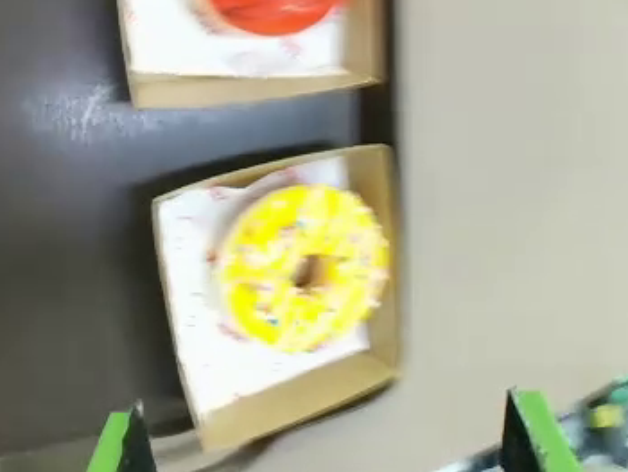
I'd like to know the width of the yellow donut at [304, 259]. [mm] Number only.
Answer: 95
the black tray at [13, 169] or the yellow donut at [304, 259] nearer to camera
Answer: black tray
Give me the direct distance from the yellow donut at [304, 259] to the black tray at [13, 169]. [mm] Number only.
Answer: 158
